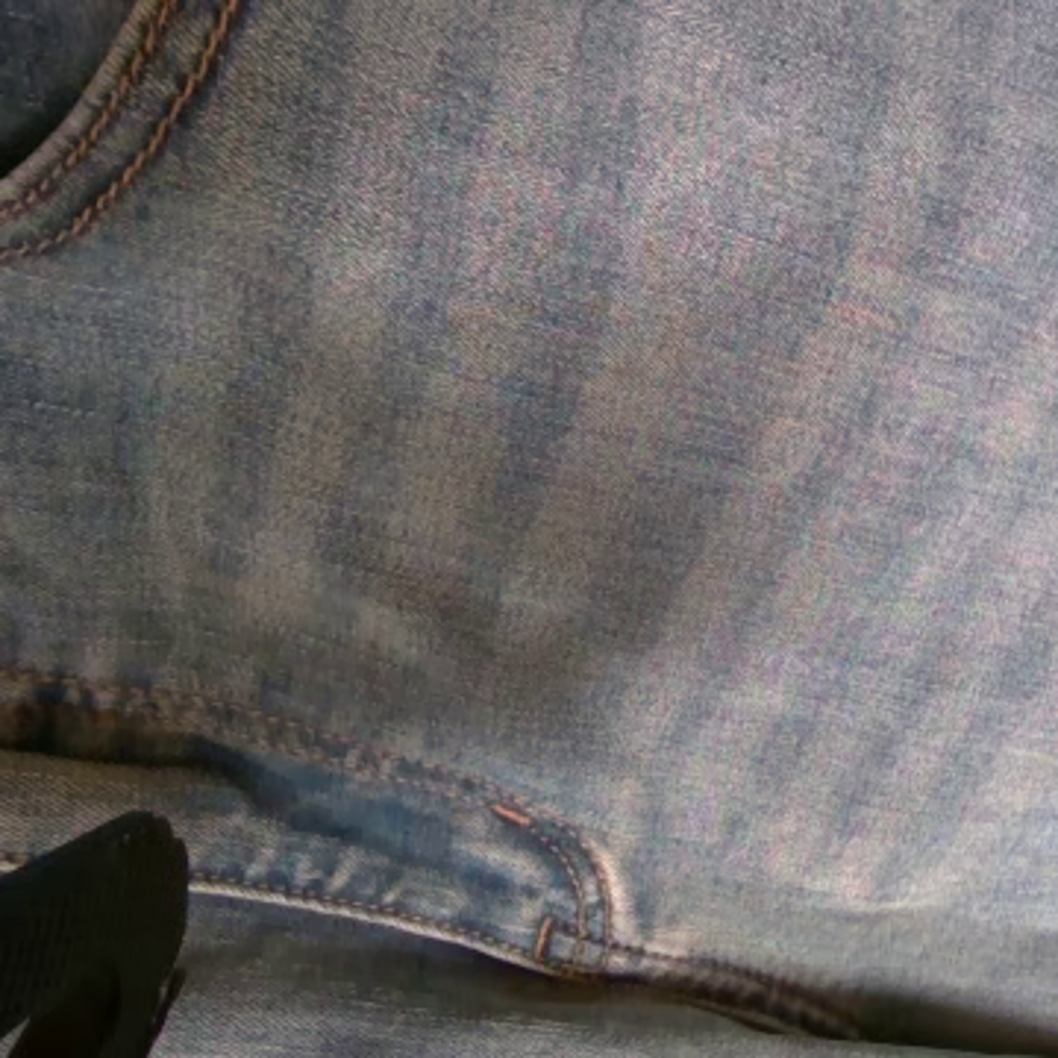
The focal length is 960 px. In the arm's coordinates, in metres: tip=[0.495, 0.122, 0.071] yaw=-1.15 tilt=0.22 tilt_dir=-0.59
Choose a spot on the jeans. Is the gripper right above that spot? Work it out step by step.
Jeans: pixel (680, 468)
Spot straight below the gripper: (560, 583)
Offset right in the picture ≈ 0.021 m
Offset up in the picture ≈ 0.019 m
Picture right, in the arm's axes = (cos(yaw), sin(yaw)) = (cos(-1.15), sin(-1.15)) = (0.408, -0.913)
Picture up, in the arm's axes = (-sin(yaw), cos(yaw)) = (0.913, 0.408)
Move = offset right · picture right + offset up · picture up = 0.021 · (0.408, -0.913) + 0.019 · (0.913, 0.408) = (0.026, -0.011) m
Goal = tip + move = (0.495, 0.122) + (0.026, -0.011) = (0.521, 0.111) m
Length of the move = √(0.026² + (-0.011)²) = 0.028 m
Lined up (within 0.02 m)? 0.028 ≥ 0.02, so no
